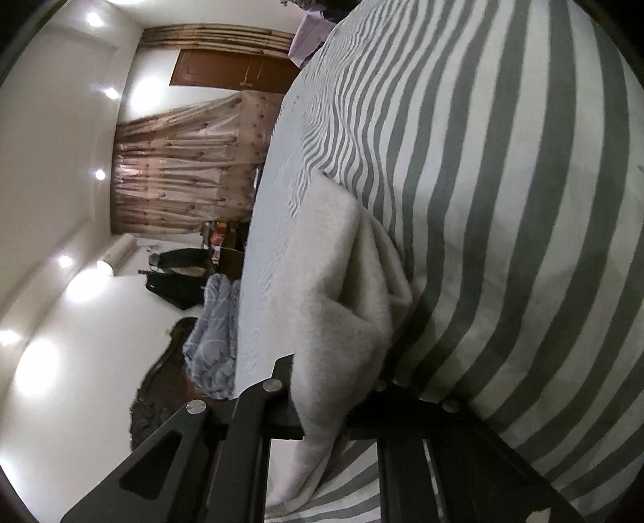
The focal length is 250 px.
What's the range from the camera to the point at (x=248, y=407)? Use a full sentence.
The estimated depth of the point at (x=248, y=407) from the camera is 0.2 feet.
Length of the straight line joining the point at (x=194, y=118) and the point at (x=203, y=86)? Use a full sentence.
The point at (x=203, y=86) lies at a distance from the point at (x=194, y=118) of about 1.6 feet.
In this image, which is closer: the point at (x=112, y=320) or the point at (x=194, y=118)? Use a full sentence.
Checking the point at (x=112, y=320) against the point at (x=194, y=118), the one with less depth is the point at (x=112, y=320).
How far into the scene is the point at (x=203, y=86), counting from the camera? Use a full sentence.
The distance between the camera and the point at (x=203, y=86) comes out to 7.7 feet.
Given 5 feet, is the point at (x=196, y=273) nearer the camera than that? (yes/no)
No
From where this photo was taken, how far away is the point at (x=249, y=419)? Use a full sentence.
The z-distance from the camera to the point at (x=249, y=419) is 0.2 feet.
